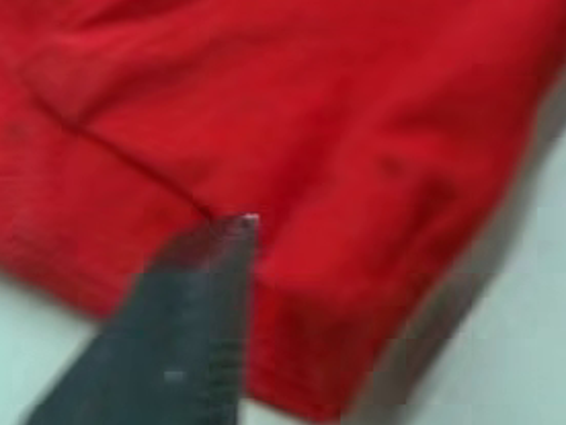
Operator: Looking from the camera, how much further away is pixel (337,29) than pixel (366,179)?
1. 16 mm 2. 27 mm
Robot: 2
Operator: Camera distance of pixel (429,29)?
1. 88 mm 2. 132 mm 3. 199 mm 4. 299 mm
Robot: 2
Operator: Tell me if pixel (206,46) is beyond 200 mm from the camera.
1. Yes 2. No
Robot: 2
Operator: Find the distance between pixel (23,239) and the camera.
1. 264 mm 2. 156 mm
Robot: 2
